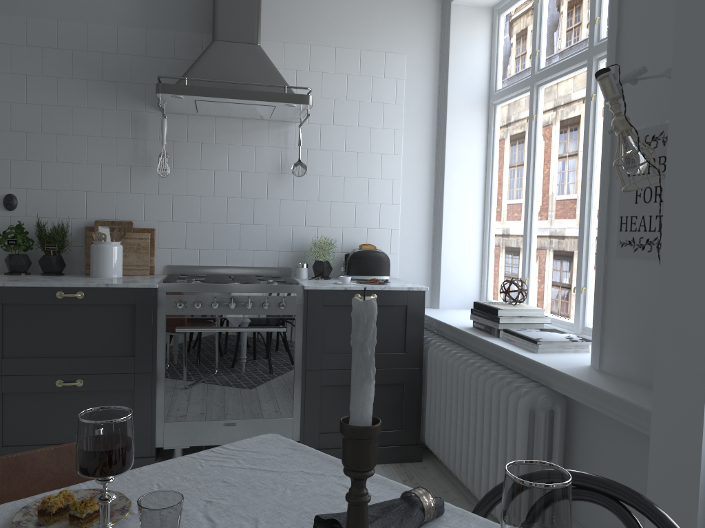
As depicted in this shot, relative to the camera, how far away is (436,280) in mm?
4150

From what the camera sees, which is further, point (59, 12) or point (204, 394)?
point (59, 12)

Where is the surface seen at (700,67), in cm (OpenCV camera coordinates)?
(91, -51, 159)

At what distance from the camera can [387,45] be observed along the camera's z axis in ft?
13.2

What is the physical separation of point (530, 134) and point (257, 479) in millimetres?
2907

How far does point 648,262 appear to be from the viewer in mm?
2114

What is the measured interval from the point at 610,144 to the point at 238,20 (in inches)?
88.1

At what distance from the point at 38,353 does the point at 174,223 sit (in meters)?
1.11

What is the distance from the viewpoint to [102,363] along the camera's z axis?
3.18 metres

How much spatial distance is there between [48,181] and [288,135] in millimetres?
1467

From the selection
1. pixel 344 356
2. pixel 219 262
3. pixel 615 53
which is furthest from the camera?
pixel 219 262

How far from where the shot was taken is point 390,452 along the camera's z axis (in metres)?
3.54

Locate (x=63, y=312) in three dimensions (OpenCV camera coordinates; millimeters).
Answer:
(-1484, 249, 3137)

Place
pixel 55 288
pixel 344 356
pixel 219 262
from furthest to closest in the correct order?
pixel 219 262, pixel 344 356, pixel 55 288

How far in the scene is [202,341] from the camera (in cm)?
329

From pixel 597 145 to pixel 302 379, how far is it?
197 cm

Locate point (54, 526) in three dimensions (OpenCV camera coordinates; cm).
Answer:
(-49, 43, 101)

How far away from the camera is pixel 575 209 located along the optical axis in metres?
3.17

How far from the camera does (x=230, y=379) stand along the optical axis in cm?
334

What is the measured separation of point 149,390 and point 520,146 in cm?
258

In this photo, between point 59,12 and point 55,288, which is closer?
point 55,288

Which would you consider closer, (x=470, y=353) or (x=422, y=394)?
(x=470, y=353)

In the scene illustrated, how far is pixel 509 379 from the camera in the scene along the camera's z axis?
8.66ft
